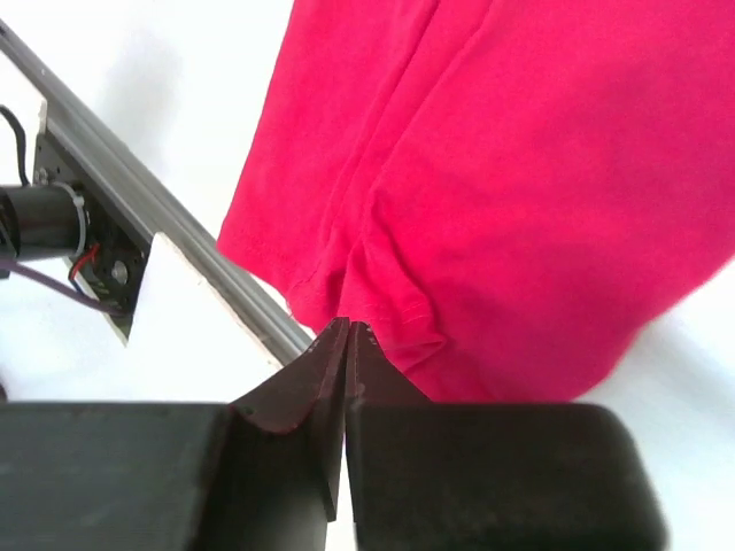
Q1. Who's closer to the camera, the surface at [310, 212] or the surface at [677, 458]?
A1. surface at [677, 458]

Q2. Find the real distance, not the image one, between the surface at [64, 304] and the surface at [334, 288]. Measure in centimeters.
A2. 39.8

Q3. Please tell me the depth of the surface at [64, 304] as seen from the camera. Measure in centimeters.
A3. 47.8

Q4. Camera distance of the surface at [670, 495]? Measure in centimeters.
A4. 17.3

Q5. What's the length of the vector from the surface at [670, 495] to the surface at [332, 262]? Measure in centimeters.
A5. 17.2

